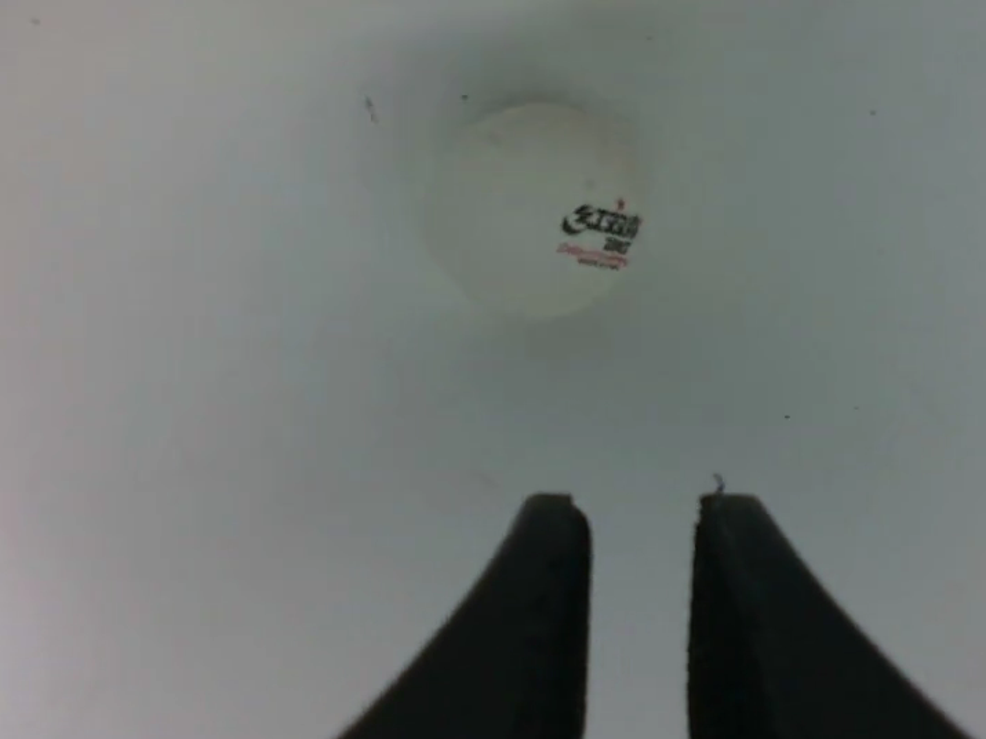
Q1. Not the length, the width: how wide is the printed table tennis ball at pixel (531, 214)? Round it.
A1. About 0.04 meters, judging by the image.

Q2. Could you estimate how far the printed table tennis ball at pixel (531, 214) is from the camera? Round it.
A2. The printed table tennis ball at pixel (531, 214) sits about 0.26 meters away.

